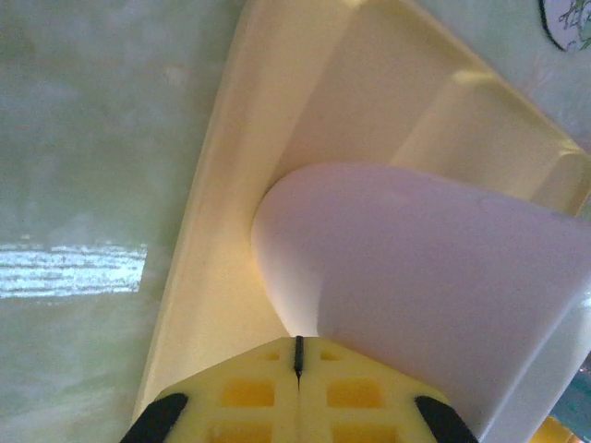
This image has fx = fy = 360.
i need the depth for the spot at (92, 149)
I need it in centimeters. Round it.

11 cm

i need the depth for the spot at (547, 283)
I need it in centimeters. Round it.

7 cm

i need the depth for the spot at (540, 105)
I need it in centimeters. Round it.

25 cm

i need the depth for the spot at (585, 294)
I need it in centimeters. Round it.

7 cm

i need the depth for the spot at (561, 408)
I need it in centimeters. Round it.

15 cm

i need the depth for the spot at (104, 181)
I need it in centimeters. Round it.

11 cm

